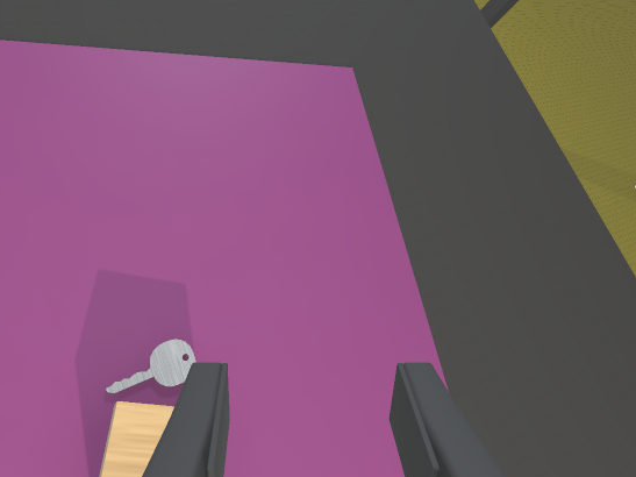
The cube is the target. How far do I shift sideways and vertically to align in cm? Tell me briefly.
7.4 cm left and 9.0 cm down.
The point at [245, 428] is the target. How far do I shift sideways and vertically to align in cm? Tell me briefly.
2.7 cm left and 13.7 cm down.
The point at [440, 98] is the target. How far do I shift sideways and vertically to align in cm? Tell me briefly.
15.0 cm right and 0.7 cm up.
